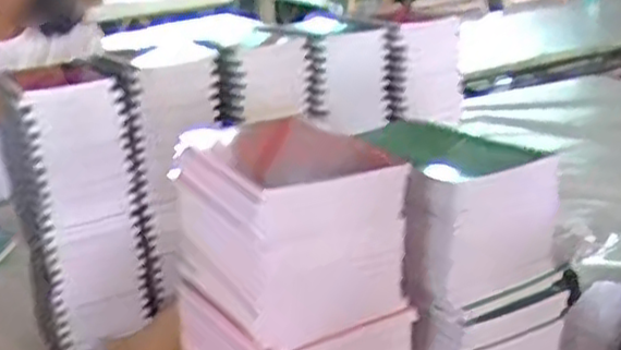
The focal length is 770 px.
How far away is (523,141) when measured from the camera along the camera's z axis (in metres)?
1.313

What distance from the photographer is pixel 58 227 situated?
2.225 feet

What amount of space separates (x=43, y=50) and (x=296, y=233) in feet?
3.085

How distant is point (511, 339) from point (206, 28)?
225.5 cm

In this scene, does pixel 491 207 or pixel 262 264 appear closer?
pixel 262 264

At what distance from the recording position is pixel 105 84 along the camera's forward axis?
2.174 ft

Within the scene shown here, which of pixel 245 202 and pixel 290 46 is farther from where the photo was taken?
pixel 290 46

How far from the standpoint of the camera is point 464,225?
426 mm

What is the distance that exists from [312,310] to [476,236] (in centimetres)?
10.7

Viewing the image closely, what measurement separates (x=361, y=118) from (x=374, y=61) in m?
0.063

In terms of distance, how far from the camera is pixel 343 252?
384mm

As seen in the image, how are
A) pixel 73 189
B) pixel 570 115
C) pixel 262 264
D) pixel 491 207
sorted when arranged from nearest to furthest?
1. pixel 262 264
2. pixel 491 207
3. pixel 73 189
4. pixel 570 115

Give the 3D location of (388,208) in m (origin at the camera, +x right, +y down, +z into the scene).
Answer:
(0.039, 0.017, 0.383)

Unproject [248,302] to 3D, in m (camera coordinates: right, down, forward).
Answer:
(-0.030, 0.063, 0.379)

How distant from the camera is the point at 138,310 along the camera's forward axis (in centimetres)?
74.4

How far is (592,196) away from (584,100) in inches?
19.32

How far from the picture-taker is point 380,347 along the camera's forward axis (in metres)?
0.411

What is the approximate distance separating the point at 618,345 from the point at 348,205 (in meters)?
0.287

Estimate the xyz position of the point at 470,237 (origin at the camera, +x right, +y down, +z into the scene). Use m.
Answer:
(0.088, 0.034, 0.427)

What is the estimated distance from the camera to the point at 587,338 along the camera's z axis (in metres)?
0.617

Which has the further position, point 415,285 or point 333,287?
point 415,285

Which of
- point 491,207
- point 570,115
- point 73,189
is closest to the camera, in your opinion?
point 491,207

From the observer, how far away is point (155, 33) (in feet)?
8.646
